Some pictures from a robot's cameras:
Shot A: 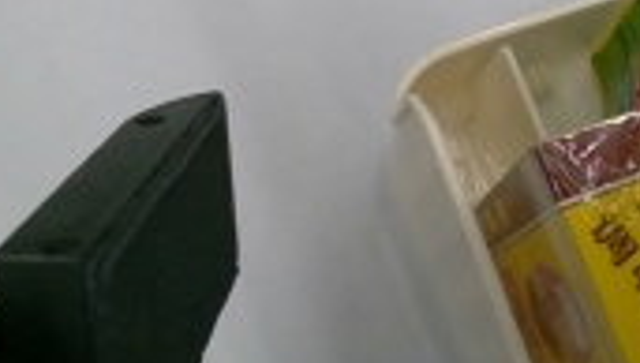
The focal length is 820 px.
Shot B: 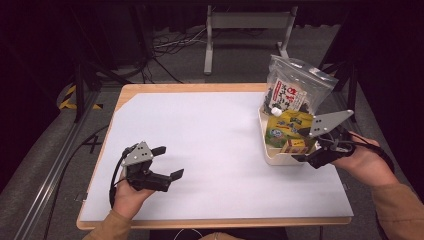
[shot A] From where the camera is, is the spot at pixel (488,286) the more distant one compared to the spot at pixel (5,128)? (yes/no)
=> No
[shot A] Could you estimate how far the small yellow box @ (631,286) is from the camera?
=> 5.4 inches
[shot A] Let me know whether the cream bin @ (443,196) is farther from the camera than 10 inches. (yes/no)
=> No
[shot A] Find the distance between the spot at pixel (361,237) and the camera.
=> 10.2 inches
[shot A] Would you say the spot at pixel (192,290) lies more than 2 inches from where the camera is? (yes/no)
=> Yes
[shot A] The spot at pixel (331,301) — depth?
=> 10.1 inches
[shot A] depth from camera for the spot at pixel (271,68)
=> 10.7 inches
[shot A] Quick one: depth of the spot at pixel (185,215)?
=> 3.5 inches
